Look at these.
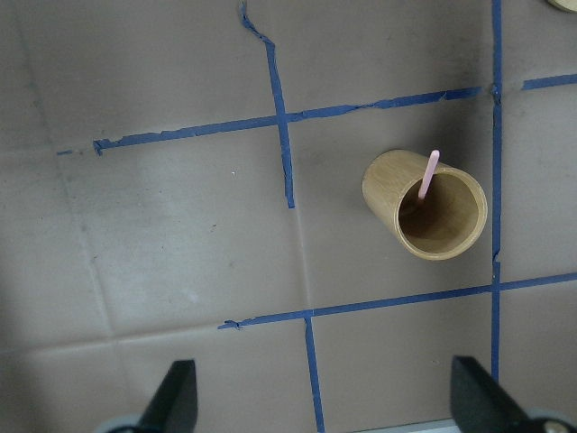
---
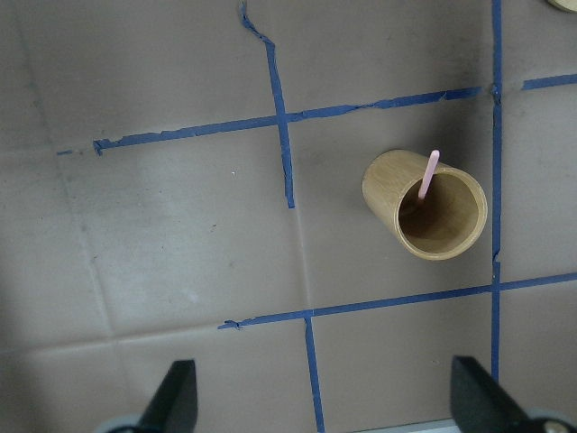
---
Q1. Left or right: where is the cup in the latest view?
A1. right

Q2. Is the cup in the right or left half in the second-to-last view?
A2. right

